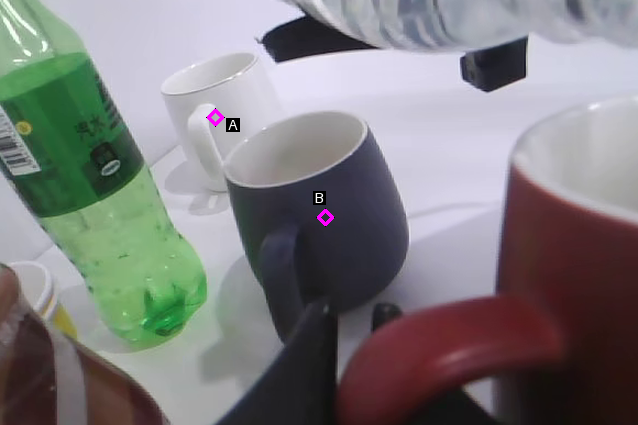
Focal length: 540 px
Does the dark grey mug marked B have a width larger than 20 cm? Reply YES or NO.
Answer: NO.
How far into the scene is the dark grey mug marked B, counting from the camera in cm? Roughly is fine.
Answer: 25 cm.
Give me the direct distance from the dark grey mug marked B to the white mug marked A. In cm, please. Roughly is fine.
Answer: 19 cm.
